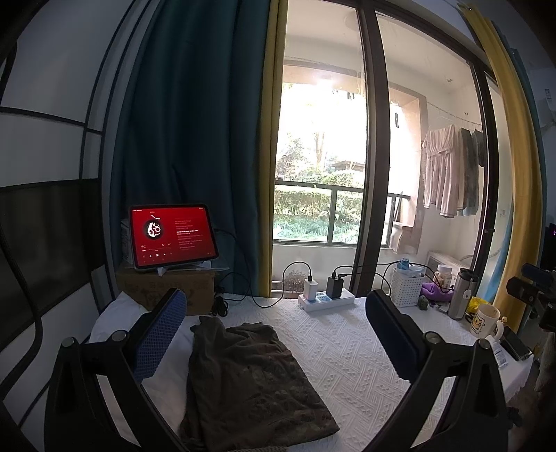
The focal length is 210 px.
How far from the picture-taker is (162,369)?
28.3cm

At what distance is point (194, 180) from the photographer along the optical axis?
585 millimetres

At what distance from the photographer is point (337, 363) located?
0.391 metres

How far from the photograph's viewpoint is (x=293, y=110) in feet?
2.302

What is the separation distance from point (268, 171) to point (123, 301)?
0.471m

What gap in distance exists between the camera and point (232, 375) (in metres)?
0.317

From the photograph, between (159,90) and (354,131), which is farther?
(354,131)

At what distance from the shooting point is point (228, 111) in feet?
1.620

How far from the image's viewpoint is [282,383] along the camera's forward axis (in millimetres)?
325

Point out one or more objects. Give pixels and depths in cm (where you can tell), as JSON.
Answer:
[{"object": "white basket", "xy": [408, 290], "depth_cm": 59.9}, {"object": "cartoon mug", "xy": [484, 320]}, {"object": "table", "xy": [348, 355], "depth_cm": 41.6}, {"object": "steel flask", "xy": [460, 294]}, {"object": "tablet", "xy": [173, 236], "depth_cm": 52.2}, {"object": "power strip", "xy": [327, 299], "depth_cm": 64.1}]

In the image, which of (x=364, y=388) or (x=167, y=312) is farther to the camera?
(x=364, y=388)

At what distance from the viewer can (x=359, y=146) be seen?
29.70 inches

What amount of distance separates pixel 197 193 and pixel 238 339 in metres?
0.419

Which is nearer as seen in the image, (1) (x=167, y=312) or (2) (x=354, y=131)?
(1) (x=167, y=312)

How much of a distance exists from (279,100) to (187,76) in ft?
1.007

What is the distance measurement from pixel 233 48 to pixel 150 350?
65.7 cm

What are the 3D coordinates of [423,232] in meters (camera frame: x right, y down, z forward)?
(1.761, 0.035, 2.093)

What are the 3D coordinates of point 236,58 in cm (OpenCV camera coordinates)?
(-10.5, -45.6, 43.1)
